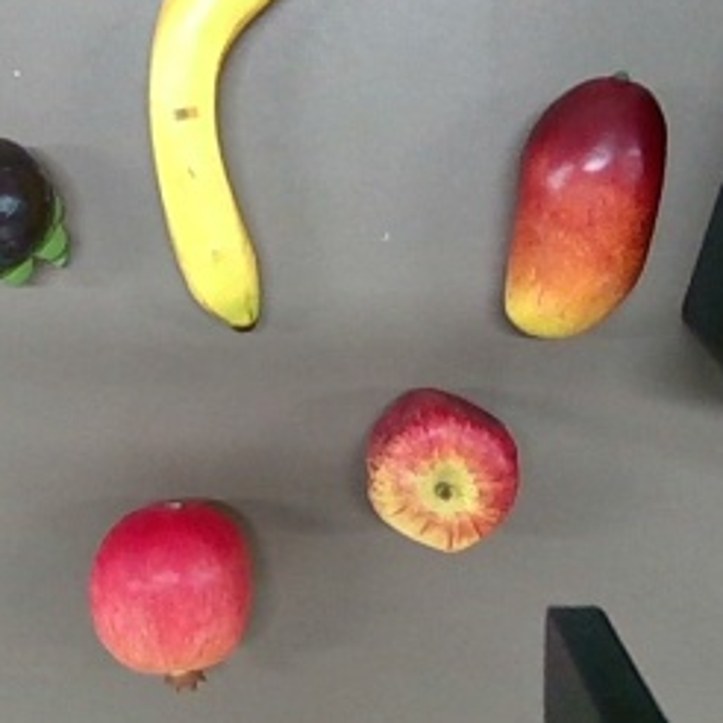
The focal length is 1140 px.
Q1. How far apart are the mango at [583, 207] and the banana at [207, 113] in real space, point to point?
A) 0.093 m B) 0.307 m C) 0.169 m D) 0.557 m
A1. C

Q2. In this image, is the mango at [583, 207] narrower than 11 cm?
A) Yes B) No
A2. A

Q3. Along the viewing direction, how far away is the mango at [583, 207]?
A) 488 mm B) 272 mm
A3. A

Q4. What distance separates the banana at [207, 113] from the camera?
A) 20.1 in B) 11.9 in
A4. A

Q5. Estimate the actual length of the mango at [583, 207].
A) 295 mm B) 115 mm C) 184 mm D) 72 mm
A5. B

